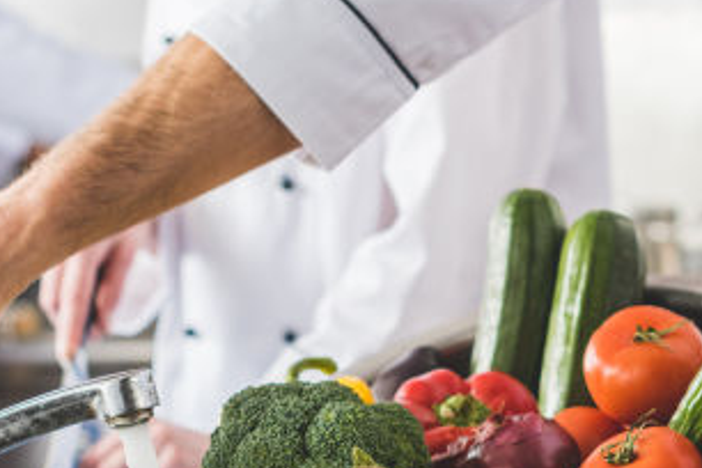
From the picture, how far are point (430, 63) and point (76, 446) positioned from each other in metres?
0.43

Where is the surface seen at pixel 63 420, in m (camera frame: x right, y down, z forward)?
(-0.15, 0.10, 0.90)

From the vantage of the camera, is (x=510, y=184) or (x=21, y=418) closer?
(x=21, y=418)

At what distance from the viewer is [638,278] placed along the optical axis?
118 cm

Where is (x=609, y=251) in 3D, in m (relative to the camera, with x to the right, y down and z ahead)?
(0.17, 0.01, 1.16)

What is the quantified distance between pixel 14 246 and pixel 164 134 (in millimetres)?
132

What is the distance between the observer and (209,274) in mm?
2052

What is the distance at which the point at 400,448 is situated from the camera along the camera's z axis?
2.99ft

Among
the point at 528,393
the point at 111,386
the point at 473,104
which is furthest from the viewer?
the point at 473,104

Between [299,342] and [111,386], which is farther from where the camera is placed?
[299,342]

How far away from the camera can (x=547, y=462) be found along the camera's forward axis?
929mm

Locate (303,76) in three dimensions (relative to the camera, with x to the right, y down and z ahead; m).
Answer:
(-0.03, -0.11, 1.23)

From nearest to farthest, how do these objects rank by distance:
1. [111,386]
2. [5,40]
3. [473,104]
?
[111,386]
[473,104]
[5,40]

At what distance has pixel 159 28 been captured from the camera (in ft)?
6.96

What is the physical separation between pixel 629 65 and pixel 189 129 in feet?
8.67

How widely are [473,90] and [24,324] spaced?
198cm

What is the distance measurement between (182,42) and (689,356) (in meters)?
0.44

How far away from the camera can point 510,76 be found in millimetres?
1855

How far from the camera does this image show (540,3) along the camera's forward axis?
1.34m

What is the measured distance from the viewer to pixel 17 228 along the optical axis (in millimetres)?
1169

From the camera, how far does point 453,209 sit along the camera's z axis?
178 cm

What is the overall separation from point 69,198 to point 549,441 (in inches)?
16.2

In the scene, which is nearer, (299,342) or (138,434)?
(138,434)
